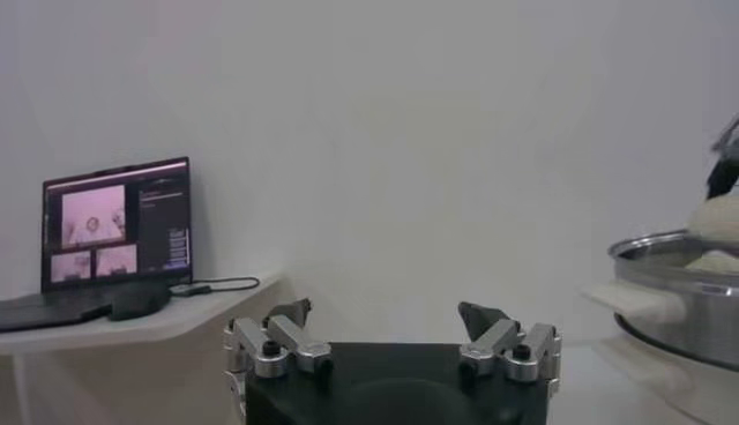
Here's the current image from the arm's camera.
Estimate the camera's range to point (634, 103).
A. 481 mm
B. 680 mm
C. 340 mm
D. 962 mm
B
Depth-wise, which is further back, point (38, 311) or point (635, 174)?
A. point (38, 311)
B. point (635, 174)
B
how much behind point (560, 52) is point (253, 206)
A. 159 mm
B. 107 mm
B
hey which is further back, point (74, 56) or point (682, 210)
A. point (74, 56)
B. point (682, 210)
A
